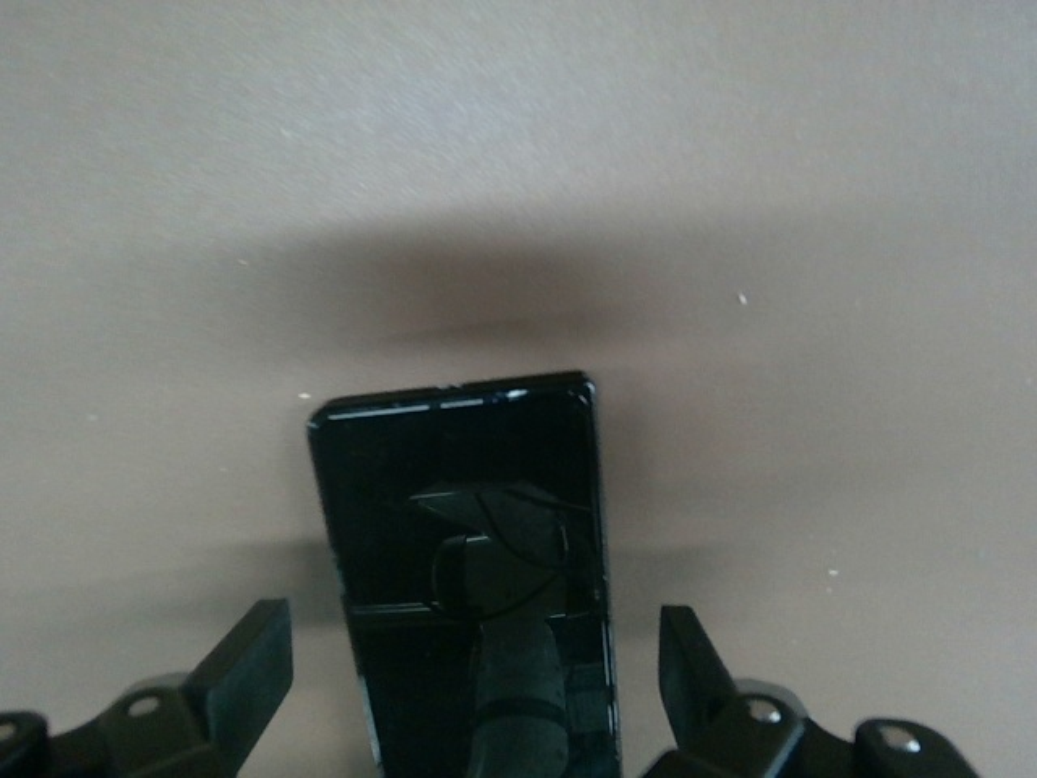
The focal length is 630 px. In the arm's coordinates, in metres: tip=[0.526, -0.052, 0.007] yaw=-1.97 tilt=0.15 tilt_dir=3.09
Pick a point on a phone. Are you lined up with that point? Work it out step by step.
Phone: at (460, 521)
Going straight down, the gripper lands at: (481, 614)
Gap right in the picture ≈ -0.004 m
Gap up in the picture ≈ 0.028 m
Picture right, in the arm's axes = (cos(yaw), sin(yaw)) = (cos(-1.97), sin(-1.97)) = (-0.389, -0.921)
Picture up, in the arm's axes = (-sin(yaw), cos(yaw)) = (0.921, -0.389)
Move = gap right × picture right + gap up × picture up = -0.004 × (-0.389, -0.921) + 0.028 × (0.921, -0.389) = (0.027, -0.007) m
Goal = tip + move = (0.526, -0.052) + (0.027, -0.007) = (0.553, -0.059) m
Distance to move = √(0.027² + (-0.007)²) = 0.028 m
Lined up (within 0.02 m)? 0.028 ≥ 0.02, so no
